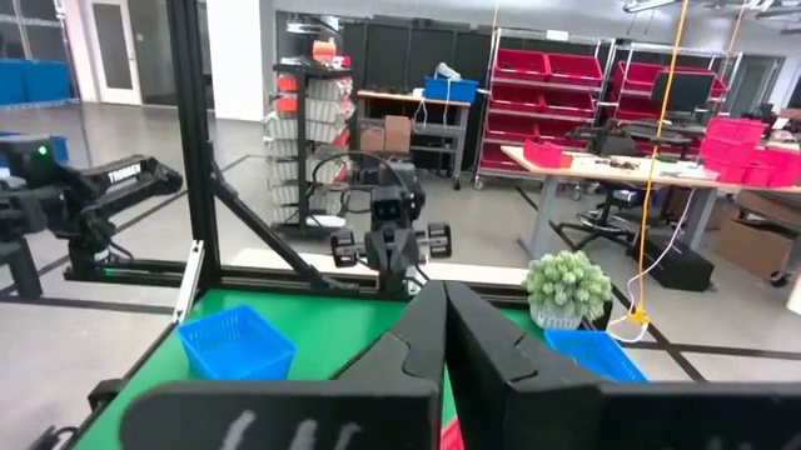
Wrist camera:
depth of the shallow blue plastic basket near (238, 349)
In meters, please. 0.629 m
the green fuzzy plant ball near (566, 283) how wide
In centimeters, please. 14.3 cm
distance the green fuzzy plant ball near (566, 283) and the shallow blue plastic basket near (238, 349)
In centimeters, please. 54.9 cm
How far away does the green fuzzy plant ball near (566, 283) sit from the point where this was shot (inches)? 27.5 in
